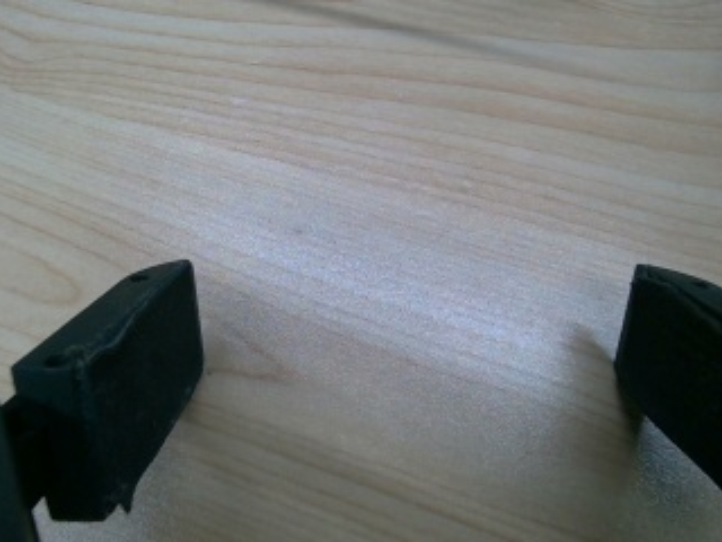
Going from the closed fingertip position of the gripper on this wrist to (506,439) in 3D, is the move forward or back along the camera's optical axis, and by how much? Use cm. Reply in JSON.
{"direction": "back", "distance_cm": 1.8}

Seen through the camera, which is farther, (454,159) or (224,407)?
(454,159)

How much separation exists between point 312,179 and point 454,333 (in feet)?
0.167

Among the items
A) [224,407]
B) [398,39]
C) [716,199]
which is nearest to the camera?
[224,407]

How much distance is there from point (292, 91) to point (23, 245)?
0.251ft

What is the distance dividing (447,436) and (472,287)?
3.3 cm

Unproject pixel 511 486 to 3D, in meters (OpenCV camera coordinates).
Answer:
(0.028, 0.040, 0.091)

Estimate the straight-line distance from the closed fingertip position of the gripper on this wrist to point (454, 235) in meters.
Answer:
0.021

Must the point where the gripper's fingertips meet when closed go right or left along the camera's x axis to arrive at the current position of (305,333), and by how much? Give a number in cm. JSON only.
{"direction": "left", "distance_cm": 2.2}

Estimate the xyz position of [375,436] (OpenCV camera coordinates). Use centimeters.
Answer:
(0.3, 3.2, 9.5)

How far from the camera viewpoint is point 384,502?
9.0cm

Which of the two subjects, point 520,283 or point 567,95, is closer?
point 520,283

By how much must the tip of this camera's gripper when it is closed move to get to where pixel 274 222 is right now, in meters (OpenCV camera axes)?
(-0.031, -0.020, 0.004)

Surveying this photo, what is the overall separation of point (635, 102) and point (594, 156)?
2.4 cm

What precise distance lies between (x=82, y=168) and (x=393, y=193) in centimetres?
7.9

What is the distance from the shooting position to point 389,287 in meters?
0.109

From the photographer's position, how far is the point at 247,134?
0.420 ft

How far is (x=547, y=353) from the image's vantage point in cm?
10.2

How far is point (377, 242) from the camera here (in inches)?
4.47

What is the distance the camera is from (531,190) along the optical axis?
12.0 centimetres

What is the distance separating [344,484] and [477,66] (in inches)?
4.49

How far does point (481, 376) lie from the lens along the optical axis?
0.327ft

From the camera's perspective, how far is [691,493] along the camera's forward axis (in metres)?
0.090

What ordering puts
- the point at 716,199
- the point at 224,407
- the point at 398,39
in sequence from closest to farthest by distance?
the point at 224,407 → the point at 716,199 → the point at 398,39

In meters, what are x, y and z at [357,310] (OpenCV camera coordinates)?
(-0.001, 0.009, 0.106)

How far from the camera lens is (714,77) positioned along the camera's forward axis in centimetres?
13.6
